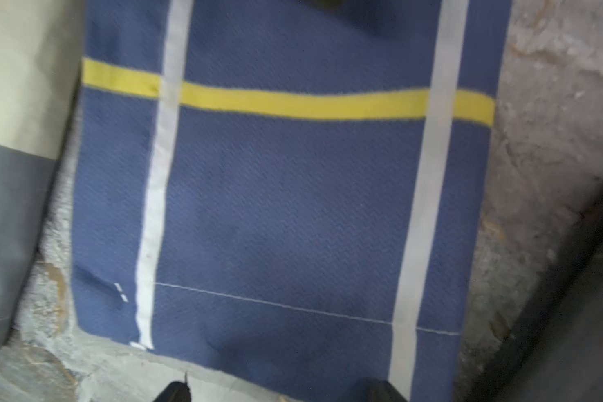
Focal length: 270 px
**Question:** Before approaching the cloth near 279,183, how far must I move horizontally and vertically to be lined up?
Options: 0.4 cm left and 6.0 cm up | 0.4 cm left and 6.0 cm down
**Answer:** 0.4 cm left and 6.0 cm up

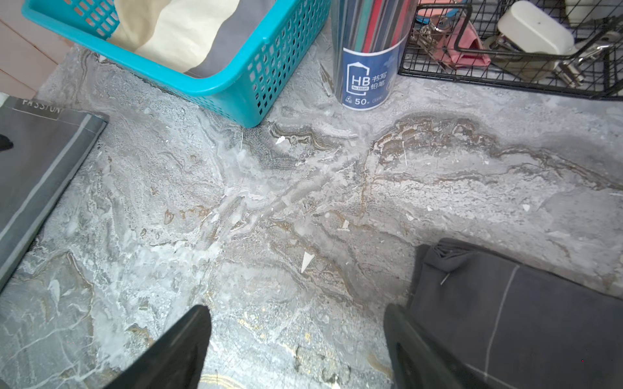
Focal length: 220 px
**Question:** Before approaching the cloth near 533,330, how far must I move horizontally and vertically to be lined up?
Options: 15.9 cm left and 5.9 cm down | 15.9 cm left and 5.9 cm up | 15.9 cm right and 5.9 cm down | 15.9 cm right and 5.9 cm up
**Answer:** 15.9 cm right and 5.9 cm down

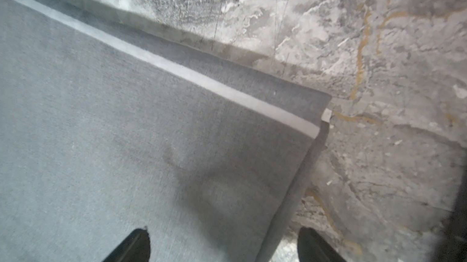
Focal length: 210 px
**Question:** Before approaching the cloth near 110,132, how far must I move horizontally and vertically to be lined up?
Options: 7.5 cm left and 2.7 cm down | 7.5 cm left and 2.7 cm up | 7.5 cm right and 2.7 cm up | 7.5 cm right and 2.7 cm down
**Answer:** 7.5 cm left and 2.7 cm up

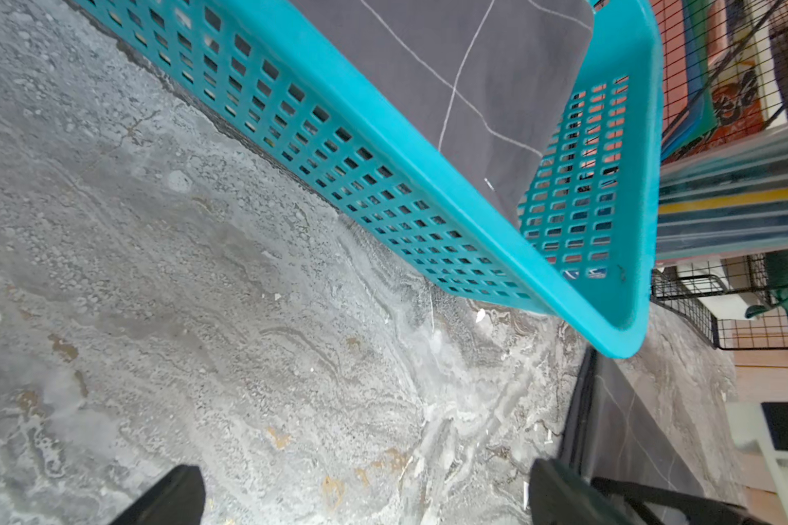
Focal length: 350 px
**Question:** Before approaching the cloth near 469,37, how far must I move horizontally and vertically to be lined up?
Options: 5.6 cm right and 11.2 cm up | 5.6 cm right and 11.2 cm down | 5.6 cm left and 11.2 cm up | 5.6 cm left and 11.2 cm down
**Answer:** 5.6 cm right and 11.2 cm up

